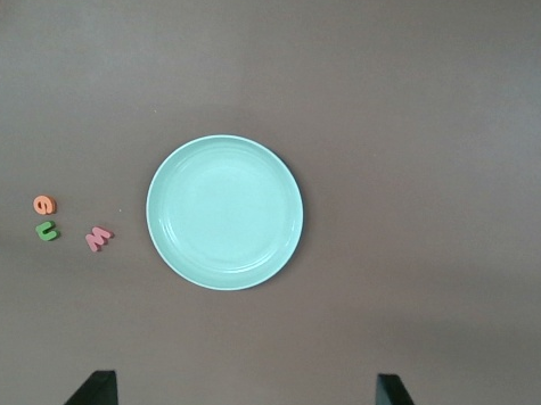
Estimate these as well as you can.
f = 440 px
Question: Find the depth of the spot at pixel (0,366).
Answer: 64.7cm

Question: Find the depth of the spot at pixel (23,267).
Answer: 62.0cm

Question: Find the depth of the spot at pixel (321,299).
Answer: 58.5cm

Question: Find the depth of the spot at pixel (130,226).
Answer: 59.7cm

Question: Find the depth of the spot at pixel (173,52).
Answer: 56.0cm

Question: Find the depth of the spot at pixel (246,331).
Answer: 60.2cm

